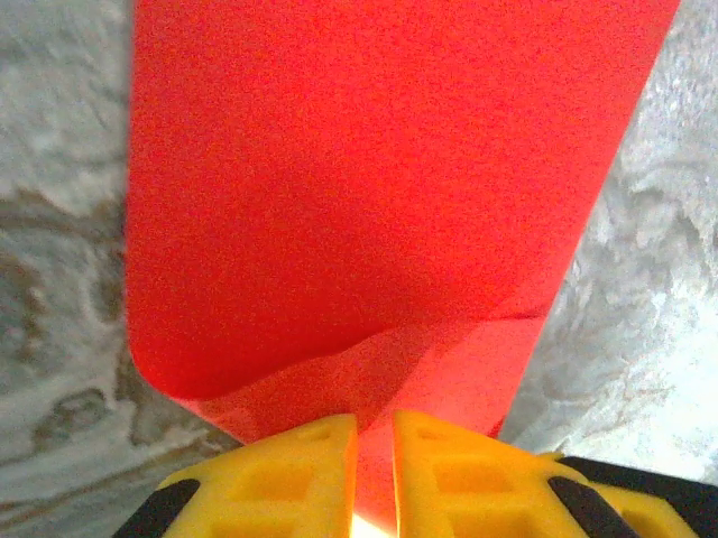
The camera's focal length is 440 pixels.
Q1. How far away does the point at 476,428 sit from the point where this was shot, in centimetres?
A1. 11.9 centimetres

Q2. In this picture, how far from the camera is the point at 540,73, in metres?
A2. 0.083 metres

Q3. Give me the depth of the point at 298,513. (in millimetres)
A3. 56 millimetres

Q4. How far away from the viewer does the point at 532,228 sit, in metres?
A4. 0.100 metres

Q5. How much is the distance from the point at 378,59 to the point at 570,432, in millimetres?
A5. 158 millimetres

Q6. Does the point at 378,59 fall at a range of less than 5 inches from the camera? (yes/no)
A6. yes

